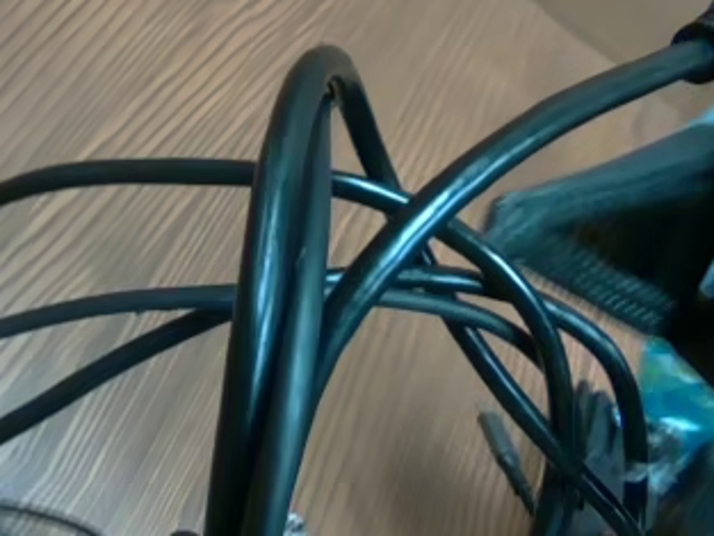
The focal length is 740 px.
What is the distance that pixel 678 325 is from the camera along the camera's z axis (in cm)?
24.5

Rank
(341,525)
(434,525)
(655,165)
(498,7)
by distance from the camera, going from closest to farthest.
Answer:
(655,165) → (341,525) → (434,525) → (498,7)

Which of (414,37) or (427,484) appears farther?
(414,37)

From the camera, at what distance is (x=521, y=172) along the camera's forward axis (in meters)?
0.653

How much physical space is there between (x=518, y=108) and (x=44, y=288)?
0.461m

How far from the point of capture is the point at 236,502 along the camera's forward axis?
0.266 ft

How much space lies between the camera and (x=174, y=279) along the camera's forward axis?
443mm

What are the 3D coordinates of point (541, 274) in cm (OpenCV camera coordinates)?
(5.4, 0.2, 23.0)

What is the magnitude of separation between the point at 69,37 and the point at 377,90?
0.244 m

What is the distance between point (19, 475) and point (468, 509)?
272 millimetres

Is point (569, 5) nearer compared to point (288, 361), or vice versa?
point (288, 361)

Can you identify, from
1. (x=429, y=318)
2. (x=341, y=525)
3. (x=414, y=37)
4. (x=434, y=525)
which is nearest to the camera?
(x=341, y=525)

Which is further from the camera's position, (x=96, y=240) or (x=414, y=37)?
(x=414, y=37)

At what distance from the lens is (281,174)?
89mm

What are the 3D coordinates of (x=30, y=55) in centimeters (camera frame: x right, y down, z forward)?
(-21.2, -13.8, 46.5)

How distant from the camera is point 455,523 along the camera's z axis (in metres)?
0.460

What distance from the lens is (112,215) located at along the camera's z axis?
441 millimetres

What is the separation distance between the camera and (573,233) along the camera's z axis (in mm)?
225

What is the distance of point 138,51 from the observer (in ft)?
1.677

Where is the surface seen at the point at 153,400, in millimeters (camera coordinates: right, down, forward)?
(-113, 74, 399)

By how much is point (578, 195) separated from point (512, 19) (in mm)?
591

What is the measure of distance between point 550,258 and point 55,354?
27.3 centimetres

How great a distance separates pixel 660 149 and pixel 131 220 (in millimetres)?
313
